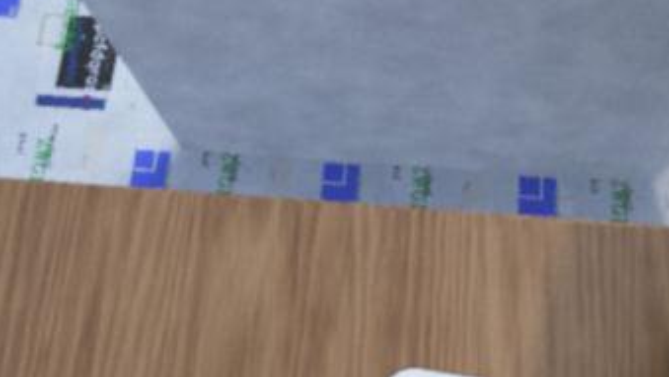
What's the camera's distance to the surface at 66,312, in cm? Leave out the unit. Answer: 26.1
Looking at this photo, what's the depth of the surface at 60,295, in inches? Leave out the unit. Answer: 10.3
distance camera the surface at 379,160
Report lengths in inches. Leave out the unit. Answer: 43.0
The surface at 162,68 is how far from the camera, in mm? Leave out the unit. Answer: 861
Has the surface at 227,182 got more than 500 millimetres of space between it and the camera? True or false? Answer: True.
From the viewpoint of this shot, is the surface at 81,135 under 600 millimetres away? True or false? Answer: False.
